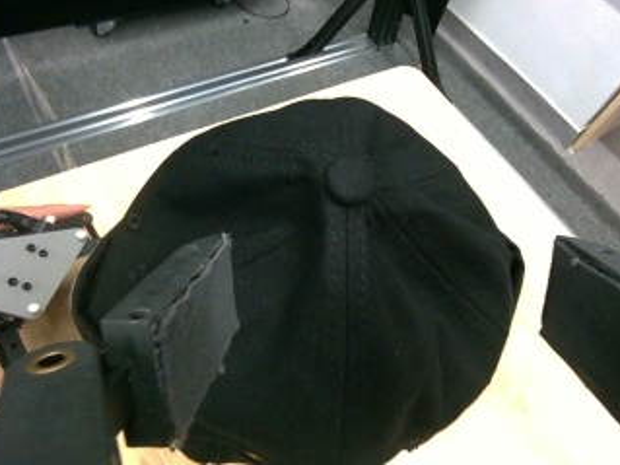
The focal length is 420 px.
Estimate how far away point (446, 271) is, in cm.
15.8
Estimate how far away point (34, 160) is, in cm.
109.7
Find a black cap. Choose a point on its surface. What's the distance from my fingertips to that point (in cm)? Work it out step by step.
Where the fingertips would meet: at (386, 255), depth ≈ 11.2 cm
Black cap: at (378, 263), depth ≈ 14.0 cm
Forward = object depth - fingertip depth = 14.0 - 11.2 = 2.8 cm
Right of the fingertips ≈ -0.1 cm
Down from the fingertips ≈ 0.4 cm
Distance = sqrt(forward^2 + right^2 + down^2) = sqrt(2.8^2 + (-0.1)^2 + 0.4^2) = 2.8 cm
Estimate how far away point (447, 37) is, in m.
1.644
